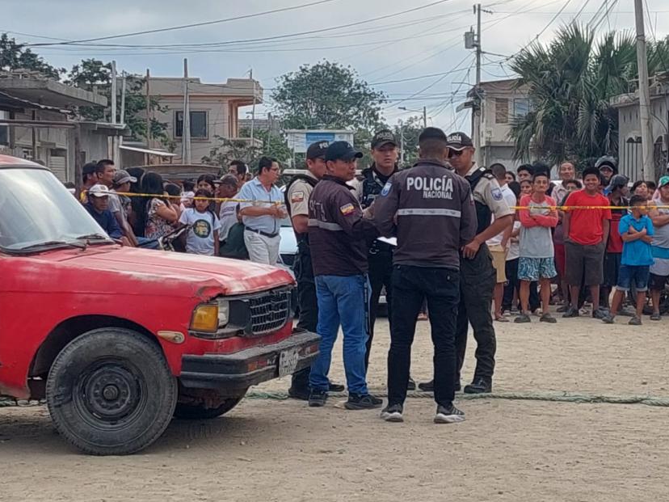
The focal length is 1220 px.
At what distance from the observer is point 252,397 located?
9.58m

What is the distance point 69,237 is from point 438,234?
247 centimetres

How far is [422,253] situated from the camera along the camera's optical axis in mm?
8327

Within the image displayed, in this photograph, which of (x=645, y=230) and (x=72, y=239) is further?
(x=645, y=230)

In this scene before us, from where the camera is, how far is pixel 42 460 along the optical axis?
289 inches

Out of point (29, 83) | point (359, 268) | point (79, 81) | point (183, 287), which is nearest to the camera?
point (183, 287)

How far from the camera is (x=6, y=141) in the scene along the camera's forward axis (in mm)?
12234

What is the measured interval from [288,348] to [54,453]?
160 centimetres

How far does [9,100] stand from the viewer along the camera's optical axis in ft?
78.7

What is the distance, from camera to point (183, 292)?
24.1 feet

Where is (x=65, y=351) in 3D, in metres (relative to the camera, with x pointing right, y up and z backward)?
(-1.63, -0.61, -7.44)

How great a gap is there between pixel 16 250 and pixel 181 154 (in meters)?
61.1

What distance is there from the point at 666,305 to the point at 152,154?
35.0 m

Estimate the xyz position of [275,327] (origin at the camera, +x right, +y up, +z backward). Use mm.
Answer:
(-391, -514, -8157)

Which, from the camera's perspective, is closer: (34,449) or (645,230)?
(34,449)

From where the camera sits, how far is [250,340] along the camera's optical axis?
307 inches

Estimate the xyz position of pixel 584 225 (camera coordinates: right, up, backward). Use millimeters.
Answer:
(3103, 321, -14974)

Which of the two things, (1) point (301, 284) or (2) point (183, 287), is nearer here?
(2) point (183, 287)

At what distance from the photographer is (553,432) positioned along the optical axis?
8119mm

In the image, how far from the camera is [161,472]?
22.9 ft

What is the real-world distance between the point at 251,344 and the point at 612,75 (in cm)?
3188

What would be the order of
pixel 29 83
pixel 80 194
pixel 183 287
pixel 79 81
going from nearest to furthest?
pixel 183 287
pixel 80 194
pixel 29 83
pixel 79 81

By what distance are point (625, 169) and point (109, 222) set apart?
27.0 meters
